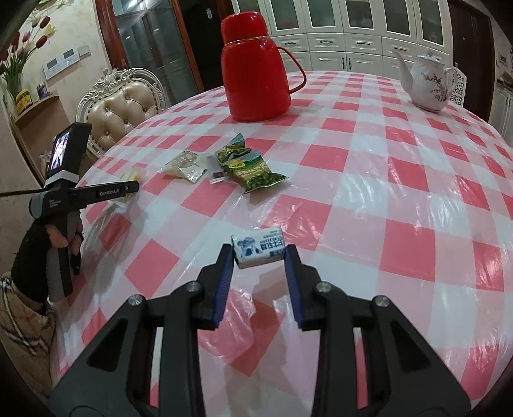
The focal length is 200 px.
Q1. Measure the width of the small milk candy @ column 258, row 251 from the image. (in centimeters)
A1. Roughly 2.1 cm.

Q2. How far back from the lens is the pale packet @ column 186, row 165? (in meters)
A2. It's roughly 0.265 m from the lens.

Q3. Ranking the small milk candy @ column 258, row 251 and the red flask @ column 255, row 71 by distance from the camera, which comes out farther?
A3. The red flask lies farther out.

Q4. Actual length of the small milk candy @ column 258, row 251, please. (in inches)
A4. Roughly 1.2 in.

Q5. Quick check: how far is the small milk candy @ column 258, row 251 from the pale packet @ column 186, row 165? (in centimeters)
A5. Straight line: 19.7 cm.

